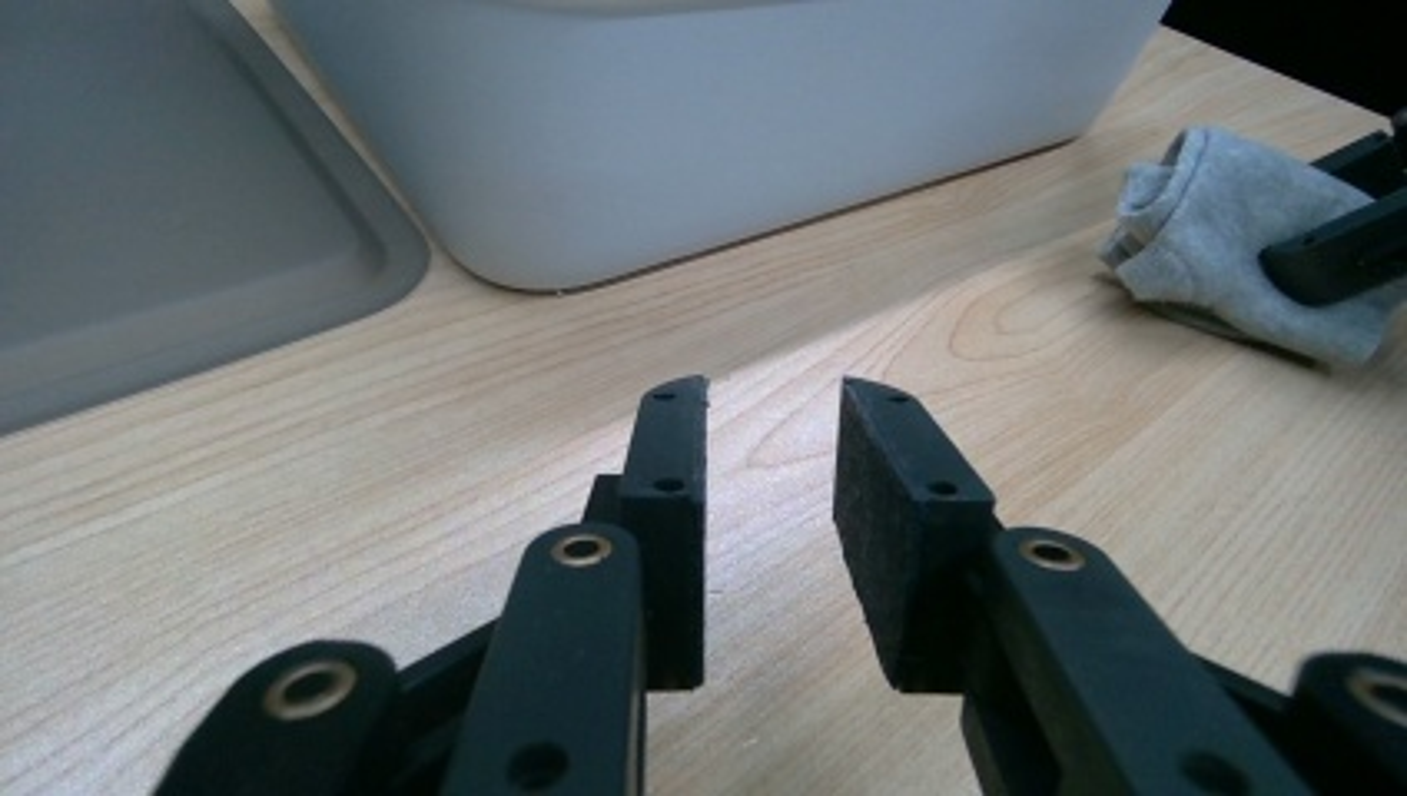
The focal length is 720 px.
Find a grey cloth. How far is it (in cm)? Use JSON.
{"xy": [1212, 203], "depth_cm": 20.6}
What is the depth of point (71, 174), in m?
0.193
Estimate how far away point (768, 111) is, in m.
0.186
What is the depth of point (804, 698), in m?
0.128
